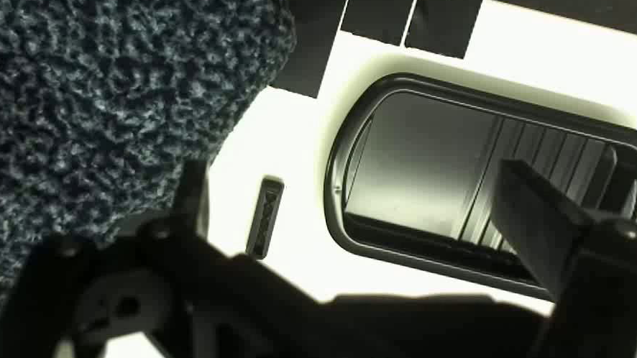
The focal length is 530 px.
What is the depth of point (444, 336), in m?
0.087
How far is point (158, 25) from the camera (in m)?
0.291
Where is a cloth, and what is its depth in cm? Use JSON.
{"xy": [38, 37], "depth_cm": 29.5}
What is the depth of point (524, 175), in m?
0.141
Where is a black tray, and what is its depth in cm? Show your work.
Pixel: (428, 136)
Edge pixels: (468, 279), (511, 99)
Span in the image = sqrt((511 - 468)^2 + (279 - 99)^2) = 185 px
True span ≈ 14.7 cm
Depth = focal length * true span / span in the image = 530 * 14.7 / 185 = 42.1 cm
